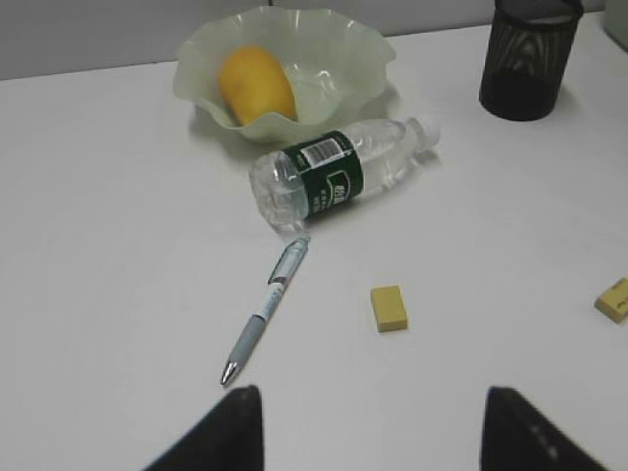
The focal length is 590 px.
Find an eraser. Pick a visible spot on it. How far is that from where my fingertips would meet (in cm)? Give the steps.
Where the fingertips would meet: at (368, 427), depth ≈ 12.0 cm
Eraser: at (386, 298), depth ≈ 43.4 cm
Forward = object depth - fingertip depth = 43.4 - 12.0 = 31.4 cm
Right of the fingertips ≈ 1.9 cm
Down from the fingertips ≈ -1.2 cm
Total distance = √(forward² + right² + down²) = √(31.4² + 1.9² + (-1.2)²) = 31.5 cm
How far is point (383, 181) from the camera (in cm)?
51.4
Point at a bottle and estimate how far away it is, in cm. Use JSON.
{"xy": [300, 181], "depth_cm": 46.4}
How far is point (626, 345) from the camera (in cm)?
42.1
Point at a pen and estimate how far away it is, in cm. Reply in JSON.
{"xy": [293, 254], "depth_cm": 47.1}
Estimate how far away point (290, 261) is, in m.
0.47
